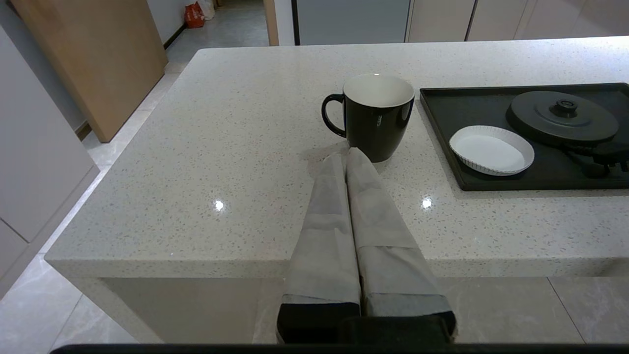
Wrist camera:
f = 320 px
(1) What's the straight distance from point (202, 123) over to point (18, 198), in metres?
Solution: about 1.375 meters
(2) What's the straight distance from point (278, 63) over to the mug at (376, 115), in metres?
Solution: about 0.407 meters
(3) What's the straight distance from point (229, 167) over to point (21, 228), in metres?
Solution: about 1.498 meters
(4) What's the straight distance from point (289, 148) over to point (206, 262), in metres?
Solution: about 0.207 meters
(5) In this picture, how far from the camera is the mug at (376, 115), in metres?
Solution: about 0.383 meters
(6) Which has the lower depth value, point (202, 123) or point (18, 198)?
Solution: point (202, 123)
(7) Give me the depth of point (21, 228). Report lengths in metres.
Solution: about 1.377 meters
